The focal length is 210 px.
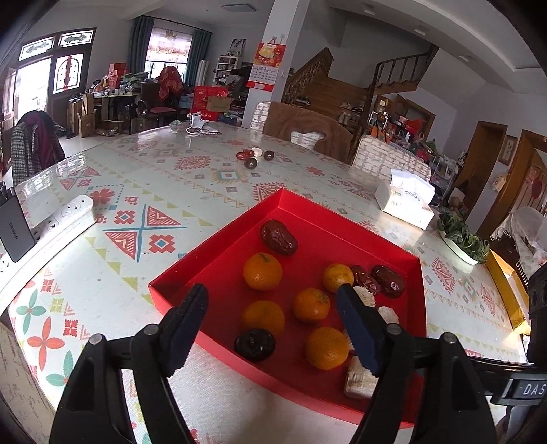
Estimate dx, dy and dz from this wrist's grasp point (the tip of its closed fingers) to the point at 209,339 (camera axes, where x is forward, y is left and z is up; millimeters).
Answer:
(-13, 40, -35)

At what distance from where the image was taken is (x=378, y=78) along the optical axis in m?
3.335

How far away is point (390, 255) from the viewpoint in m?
0.269

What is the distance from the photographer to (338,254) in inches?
10.57

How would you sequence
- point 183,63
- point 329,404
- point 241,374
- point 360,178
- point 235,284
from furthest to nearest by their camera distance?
point 183,63 → point 360,178 → point 235,284 → point 241,374 → point 329,404

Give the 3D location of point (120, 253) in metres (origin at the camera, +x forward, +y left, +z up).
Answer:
(0.184, 0.166, -0.026)

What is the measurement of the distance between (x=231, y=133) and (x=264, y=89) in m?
2.044

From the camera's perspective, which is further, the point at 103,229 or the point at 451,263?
the point at 451,263

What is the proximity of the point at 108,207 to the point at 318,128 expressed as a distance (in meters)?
0.862

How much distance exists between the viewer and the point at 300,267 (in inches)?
9.22

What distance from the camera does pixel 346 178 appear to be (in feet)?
1.795

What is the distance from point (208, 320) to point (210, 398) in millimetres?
67

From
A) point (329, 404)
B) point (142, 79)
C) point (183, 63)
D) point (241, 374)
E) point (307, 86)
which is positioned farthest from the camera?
point (183, 63)

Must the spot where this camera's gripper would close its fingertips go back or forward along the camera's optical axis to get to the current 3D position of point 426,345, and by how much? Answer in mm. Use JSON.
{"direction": "back", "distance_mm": 73}

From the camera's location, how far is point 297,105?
3.274m

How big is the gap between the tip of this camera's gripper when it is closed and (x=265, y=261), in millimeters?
58

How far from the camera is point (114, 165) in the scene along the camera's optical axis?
1.087 feet

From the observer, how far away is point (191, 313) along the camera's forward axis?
0.083 meters

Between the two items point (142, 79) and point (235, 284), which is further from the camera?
point (142, 79)

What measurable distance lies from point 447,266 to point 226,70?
22.990 feet

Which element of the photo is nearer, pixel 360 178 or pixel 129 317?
pixel 129 317

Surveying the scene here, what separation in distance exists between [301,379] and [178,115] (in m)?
3.697

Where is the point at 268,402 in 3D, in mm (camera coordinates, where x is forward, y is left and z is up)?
(116, 3, -126)

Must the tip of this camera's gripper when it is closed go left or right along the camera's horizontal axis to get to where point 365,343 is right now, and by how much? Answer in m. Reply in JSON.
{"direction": "right", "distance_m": 0.037}

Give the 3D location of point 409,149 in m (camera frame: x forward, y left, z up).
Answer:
(2.325, -1.905, 1.133)

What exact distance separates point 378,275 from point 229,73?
3.147 m

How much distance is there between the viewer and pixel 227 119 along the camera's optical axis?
2.376 m
